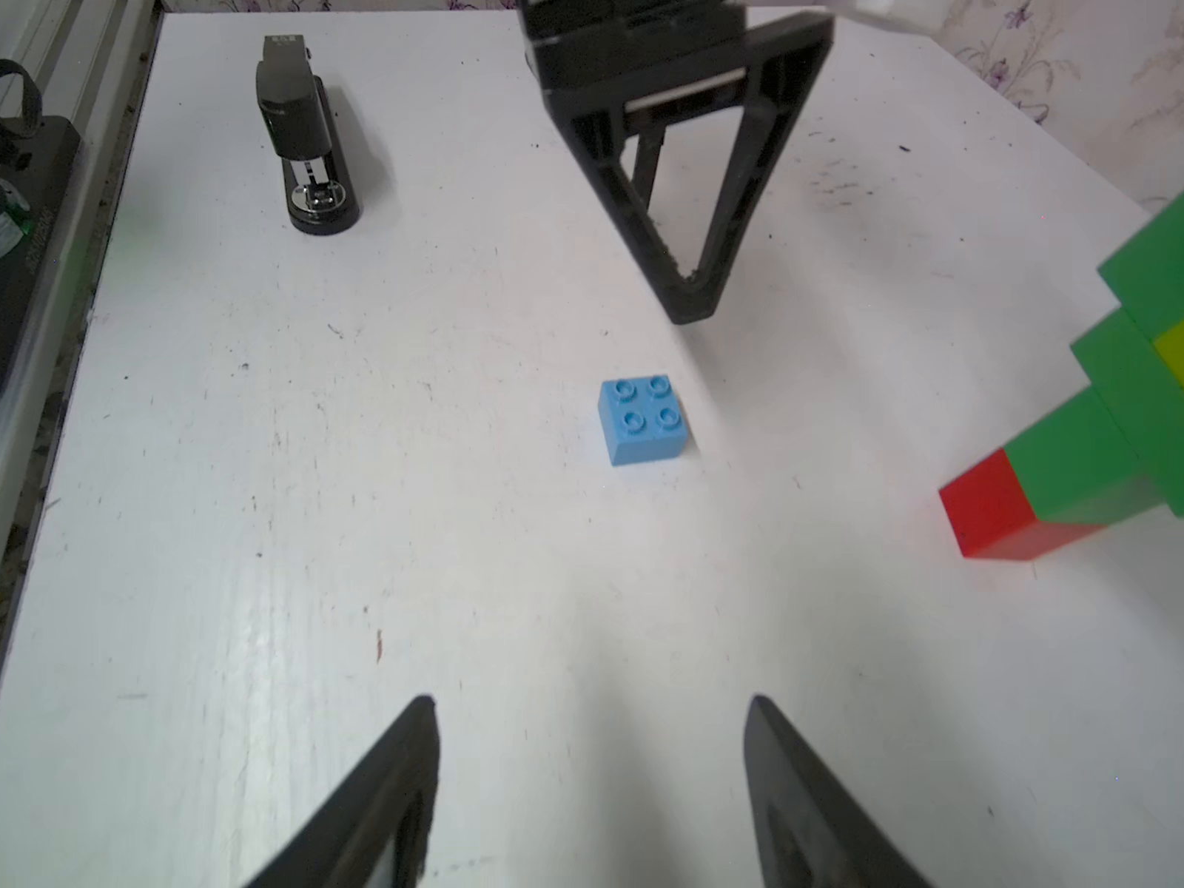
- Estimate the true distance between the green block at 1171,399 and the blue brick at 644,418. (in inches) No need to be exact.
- Looks like 7 inches.
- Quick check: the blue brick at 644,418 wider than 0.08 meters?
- No
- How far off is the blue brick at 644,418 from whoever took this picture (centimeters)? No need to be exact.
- Looks like 22 centimeters.
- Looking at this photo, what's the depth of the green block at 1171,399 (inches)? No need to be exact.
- I'd estimate 6 inches.
